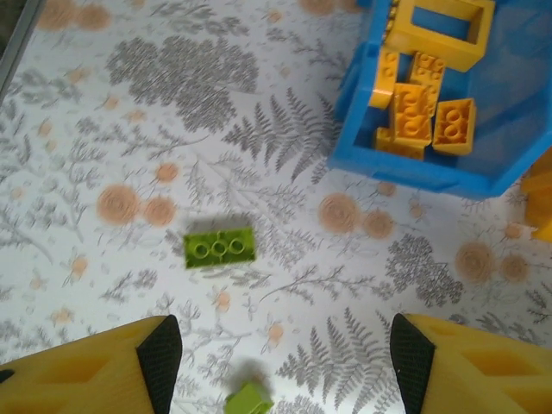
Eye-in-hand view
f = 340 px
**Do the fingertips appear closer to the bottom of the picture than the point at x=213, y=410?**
No.

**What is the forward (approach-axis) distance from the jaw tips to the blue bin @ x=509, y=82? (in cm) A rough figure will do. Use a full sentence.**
In the gripper's forward direction, the gap from the tips to the blue bin @ x=509, y=82 measures 24 cm.

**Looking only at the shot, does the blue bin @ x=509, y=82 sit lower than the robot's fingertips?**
No.

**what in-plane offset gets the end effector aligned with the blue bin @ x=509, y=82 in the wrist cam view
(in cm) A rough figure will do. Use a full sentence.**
In the wrist camera view, aligning the jaws with the blue bin @ x=509, y=82 takes a move of 20 cm to the right and 4 cm up.

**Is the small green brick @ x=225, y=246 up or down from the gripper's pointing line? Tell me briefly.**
You'd move down.

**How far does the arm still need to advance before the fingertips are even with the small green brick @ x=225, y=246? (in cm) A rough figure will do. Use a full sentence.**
The forward offset of the small green brick @ x=225, y=246 from the gripper's fingertips along the gripper's pointing direction is 19 cm.

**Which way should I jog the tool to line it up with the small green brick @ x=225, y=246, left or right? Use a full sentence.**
To bring the tool in line with the small green brick @ x=225, y=246, nudge it left.

